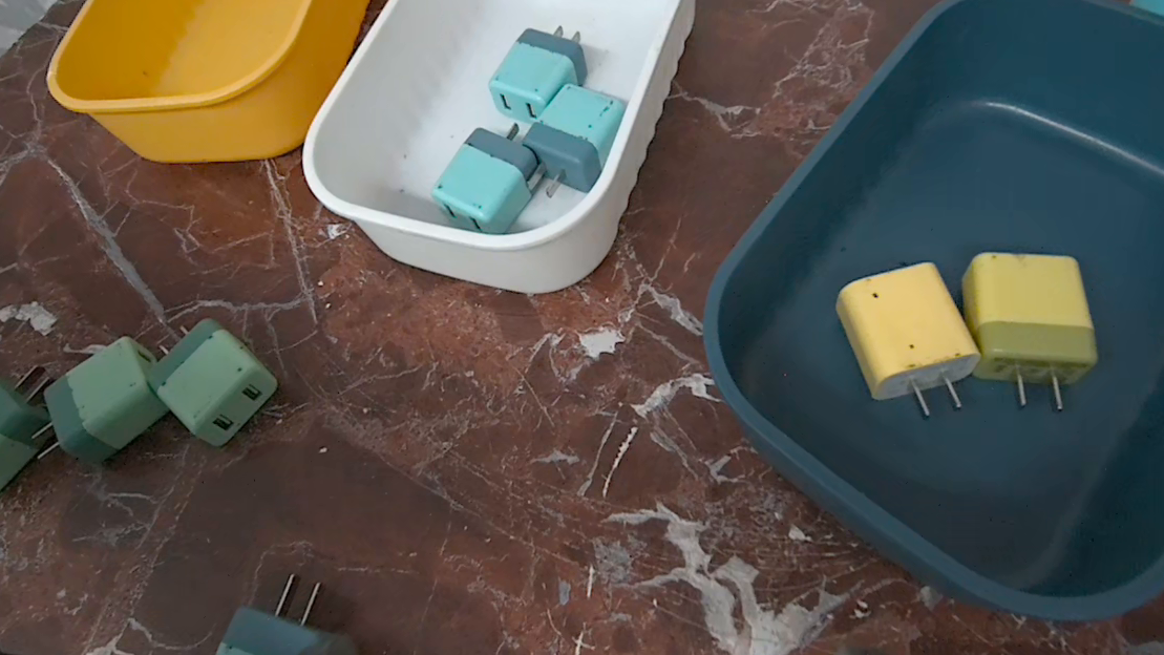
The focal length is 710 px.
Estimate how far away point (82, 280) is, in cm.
42.4
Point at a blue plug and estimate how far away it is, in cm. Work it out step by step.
Position in the image: (544, 65)
Edges: (495, 103), (579, 34)
Size in pixels = √((579 − 495)² + (103 − 34)²) = 109 px
Real size ≈ 6.1 cm
Depth = focal length × real size ÷ size in pixels = 710 × 6.1 ÷ 109 = 39.7 cm
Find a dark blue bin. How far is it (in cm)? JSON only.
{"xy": [1069, 126], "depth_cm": 35.0}
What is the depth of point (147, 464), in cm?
35.6
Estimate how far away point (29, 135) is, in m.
0.500
